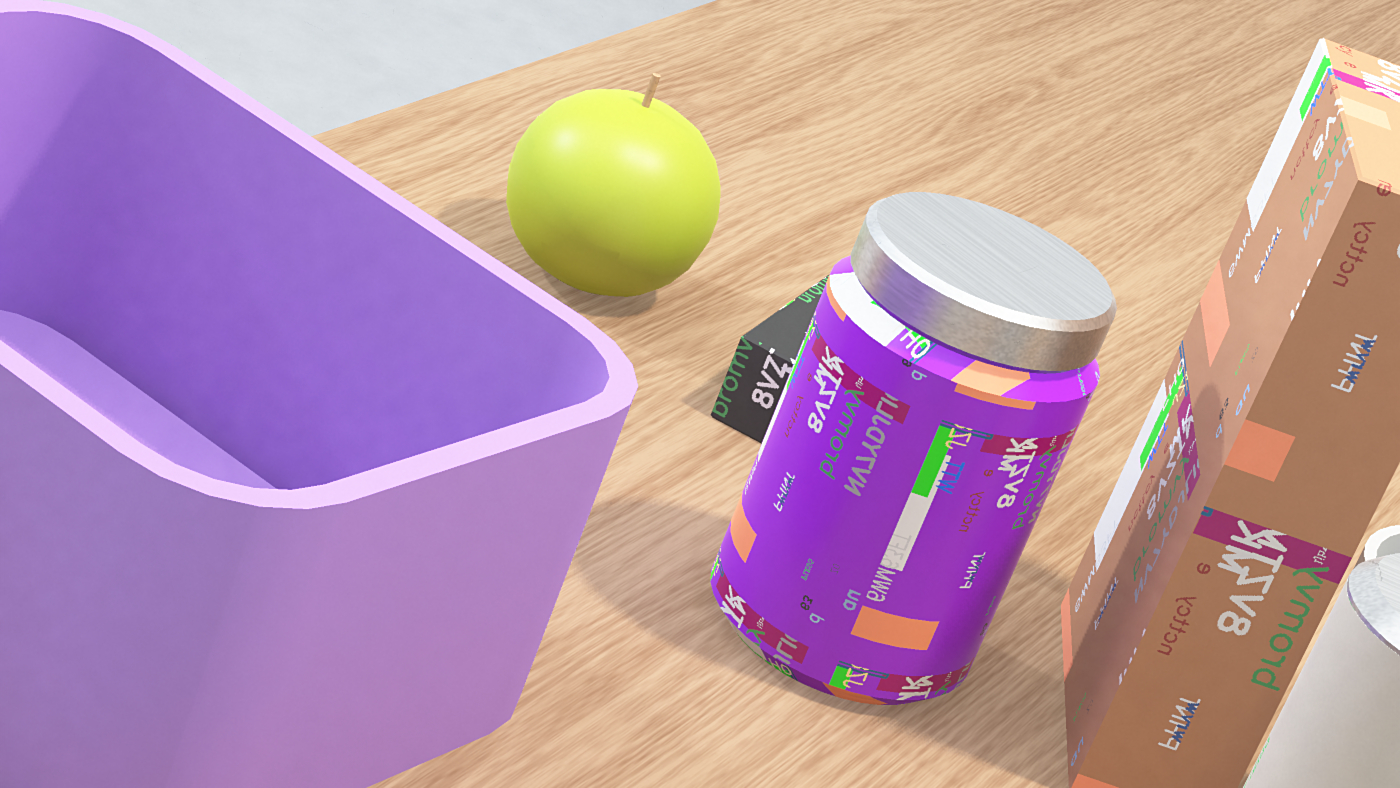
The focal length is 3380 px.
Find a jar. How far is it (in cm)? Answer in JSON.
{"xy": [912, 449], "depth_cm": 80.7}
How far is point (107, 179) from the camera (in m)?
0.85
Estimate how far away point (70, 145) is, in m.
0.84
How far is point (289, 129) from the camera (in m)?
0.81
